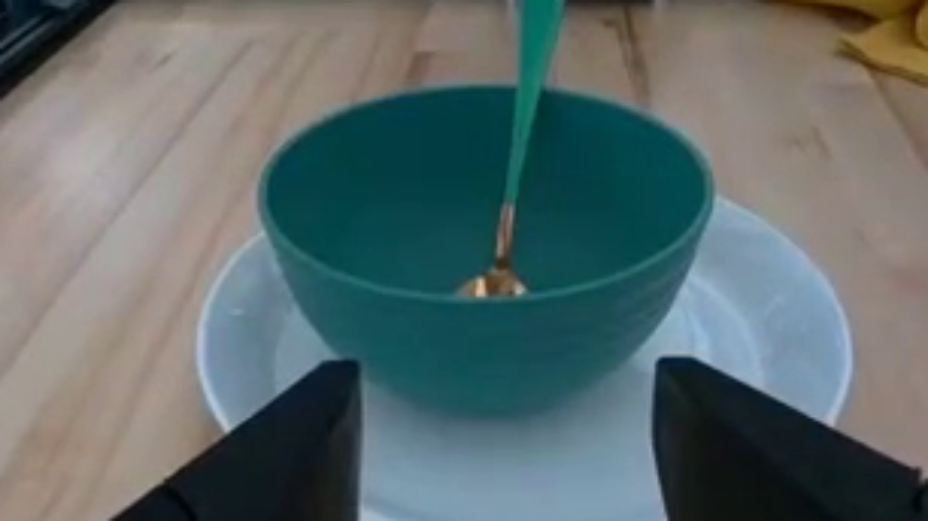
Relative to where the bowl at pixel column 383, row 177 is in the frame, is the teal handle up or down? -> up
If the robot picked up the bowl at pixel column 383, row 177 and carried it over to the plate at pixel column 526, row 483, would it move up or down in the image? -> down
Relative to the teal handle, tell me if the bowl at pixel column 383, row 177 is right or left in the image. -> left
Is the plate at pixel column 526, row 483 found to the left or right of the bowl at pixel column 383, row 177 in this wrist-cam image? -> right
So the gripper opens to 0.07 metres. Is the bowl at pixel column 383, row 177 narrow enough for it? Yes or no? -> No
